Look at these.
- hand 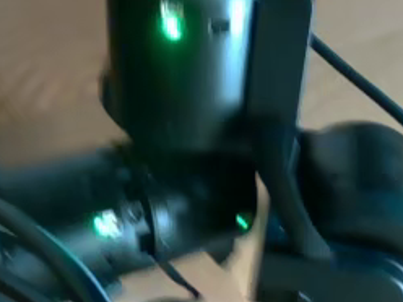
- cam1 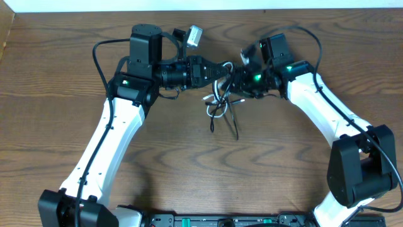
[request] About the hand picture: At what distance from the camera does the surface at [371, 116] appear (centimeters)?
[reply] Approximately 88.3 cm
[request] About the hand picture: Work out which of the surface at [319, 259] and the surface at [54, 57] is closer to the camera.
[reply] The surface at [319, 259]
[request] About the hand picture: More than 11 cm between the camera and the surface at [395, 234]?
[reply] Yes
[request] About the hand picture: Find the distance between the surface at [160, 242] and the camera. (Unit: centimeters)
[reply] Approximately 19.8 cm
